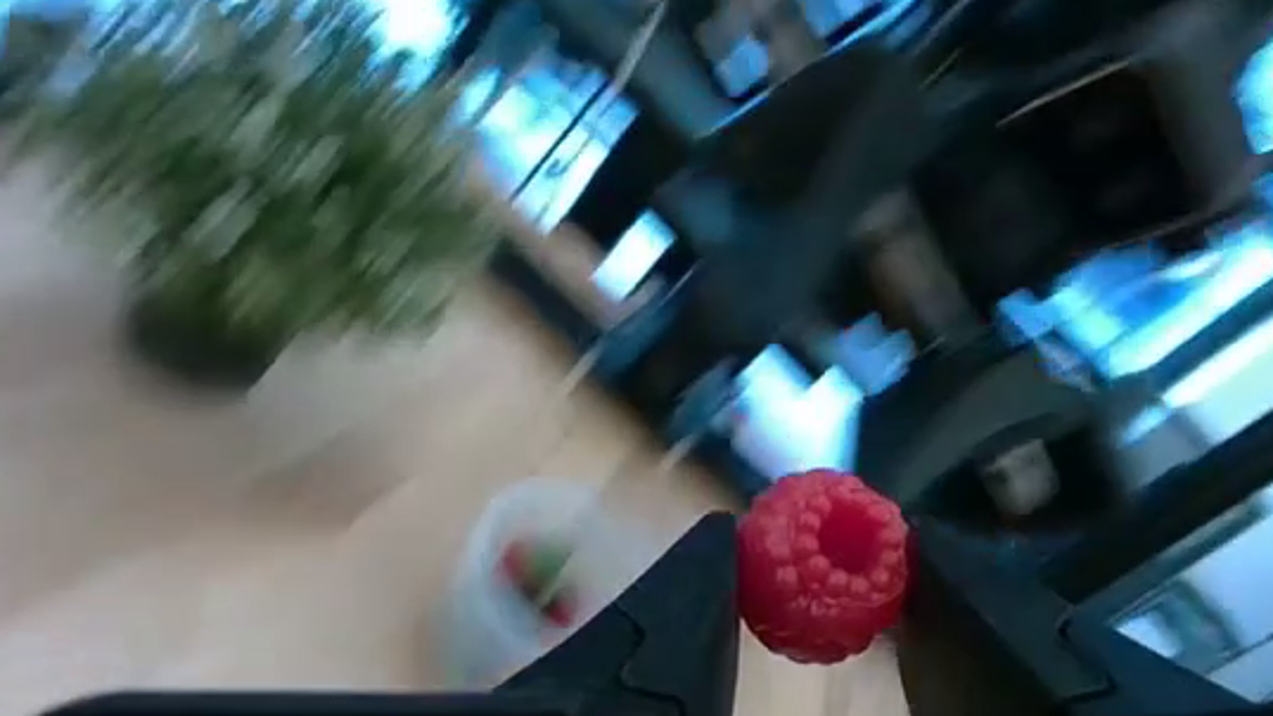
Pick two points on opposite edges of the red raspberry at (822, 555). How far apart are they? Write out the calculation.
True span ~ 2.6 cm
Edges: (822, 470), (822, 665)
Span in pixels = 665 - 470 = 195 px
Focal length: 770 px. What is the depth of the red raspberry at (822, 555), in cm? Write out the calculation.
Distance from the camera = focal length * true span / span in pixels = 770 * 2.6 / 195 = 10.3 cm
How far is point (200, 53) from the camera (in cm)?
27.8
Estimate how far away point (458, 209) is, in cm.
35.9
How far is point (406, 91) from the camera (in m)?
0.32
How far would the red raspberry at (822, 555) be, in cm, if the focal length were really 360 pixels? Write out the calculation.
Distance from the camera = focal length * true span / span in pixels = 360 * 2.6 / 195 = 4.8 cm
